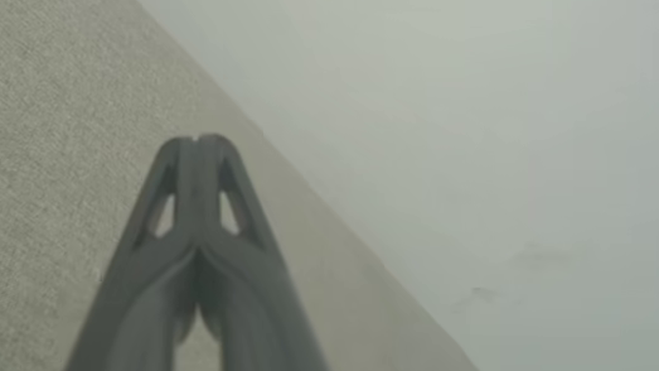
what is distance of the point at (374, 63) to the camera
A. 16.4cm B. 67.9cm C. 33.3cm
B. 67.9cm
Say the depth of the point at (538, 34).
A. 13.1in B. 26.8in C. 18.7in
B. 26.8in
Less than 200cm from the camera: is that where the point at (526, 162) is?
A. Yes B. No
A. Yes
